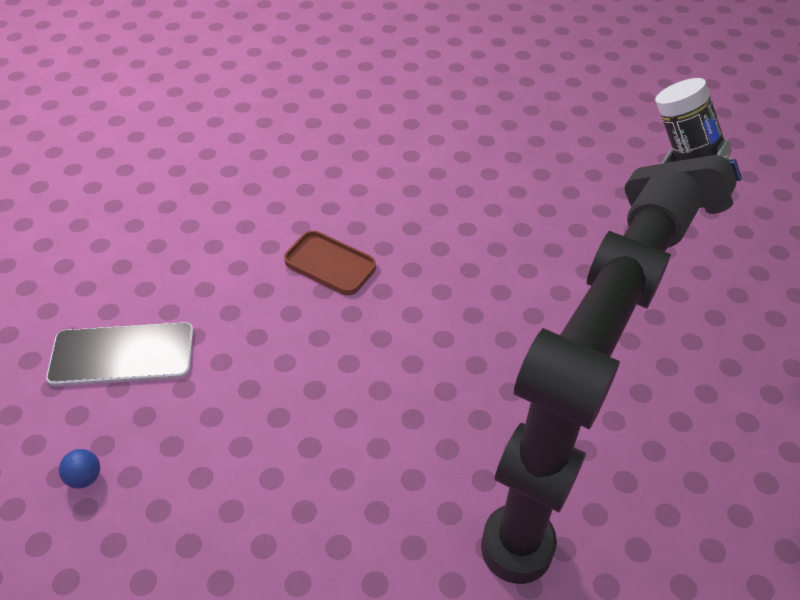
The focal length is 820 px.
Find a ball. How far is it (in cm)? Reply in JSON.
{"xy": [79, 468], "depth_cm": 82.0}
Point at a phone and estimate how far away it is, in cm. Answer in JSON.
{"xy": [121, 354], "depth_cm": 94.5}
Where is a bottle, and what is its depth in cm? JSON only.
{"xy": [691, 124], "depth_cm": 83.1}
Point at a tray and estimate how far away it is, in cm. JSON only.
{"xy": [330, 262], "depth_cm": 104.8}
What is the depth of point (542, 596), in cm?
77.8
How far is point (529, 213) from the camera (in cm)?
111.3
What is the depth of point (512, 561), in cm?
76.4
